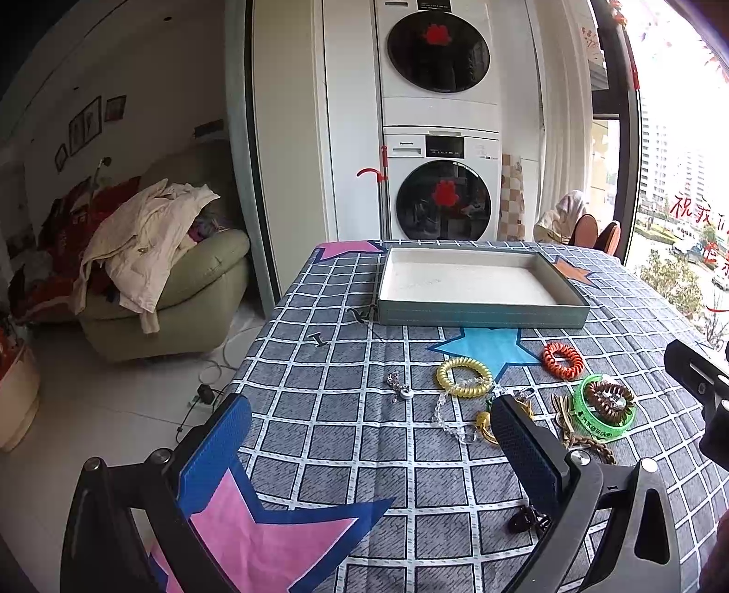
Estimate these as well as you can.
pixel column 269, row 83 z-depth: 86.8 centimeters
estimated 3D distance, pixel column 156, row 220 to pixel column 307, row 192: 63.8 centimeters
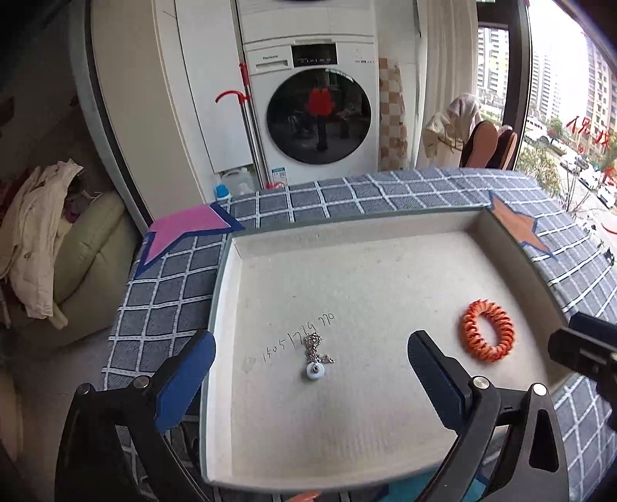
pixel column 140, row 379 z-depth: 6.3 centimeters
estimated 3D distance, pixel column 208, row 117 to pixel column 140, row 379: 114.3 centimeters
